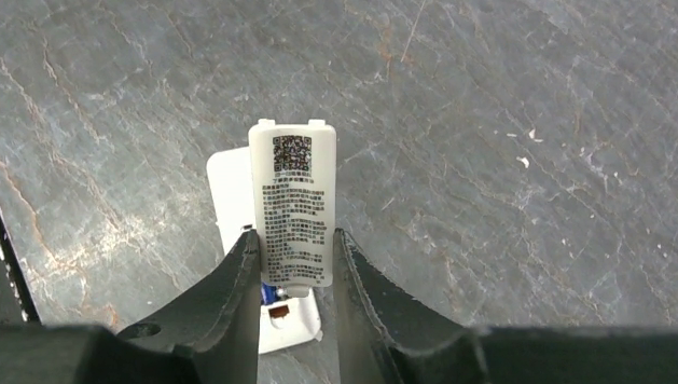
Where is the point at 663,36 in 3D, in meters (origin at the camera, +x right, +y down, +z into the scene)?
(0.284, -0.137, 0.427)

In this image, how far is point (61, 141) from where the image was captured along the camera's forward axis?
30.4 cm

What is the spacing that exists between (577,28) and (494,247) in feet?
0.70

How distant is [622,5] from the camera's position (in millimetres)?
428

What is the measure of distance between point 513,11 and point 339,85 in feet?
0.56

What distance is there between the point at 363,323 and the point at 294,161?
6.1cm

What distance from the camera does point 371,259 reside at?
0.32 m

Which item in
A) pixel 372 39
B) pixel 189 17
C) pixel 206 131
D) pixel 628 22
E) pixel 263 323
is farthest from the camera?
pixel 628 22

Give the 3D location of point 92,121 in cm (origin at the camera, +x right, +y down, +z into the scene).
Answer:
(-17.3, -4.9, 31.2)

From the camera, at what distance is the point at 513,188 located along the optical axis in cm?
35.9

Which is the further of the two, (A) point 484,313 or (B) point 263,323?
(A) point 484,313

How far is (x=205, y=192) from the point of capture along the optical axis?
314mm

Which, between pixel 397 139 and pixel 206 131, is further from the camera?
pixel 397 139

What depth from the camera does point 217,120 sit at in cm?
32.9

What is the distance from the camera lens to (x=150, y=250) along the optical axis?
11.70 inches

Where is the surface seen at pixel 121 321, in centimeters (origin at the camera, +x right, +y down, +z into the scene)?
(-13.7, 8.2, 28.3)

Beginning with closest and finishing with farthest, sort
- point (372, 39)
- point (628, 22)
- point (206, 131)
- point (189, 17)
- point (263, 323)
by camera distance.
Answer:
point (263, 323), point (206, 131), point (189, 17), point (372, 39), point (628, 22)

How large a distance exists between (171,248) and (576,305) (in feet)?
0.94

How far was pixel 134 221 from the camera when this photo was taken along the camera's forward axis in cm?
30.0

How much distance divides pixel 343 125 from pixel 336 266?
0.23m

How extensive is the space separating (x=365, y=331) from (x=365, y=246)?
253 millimetres

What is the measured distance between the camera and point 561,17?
41.2cm

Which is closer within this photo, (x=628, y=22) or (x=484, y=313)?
(x=484, y=313)
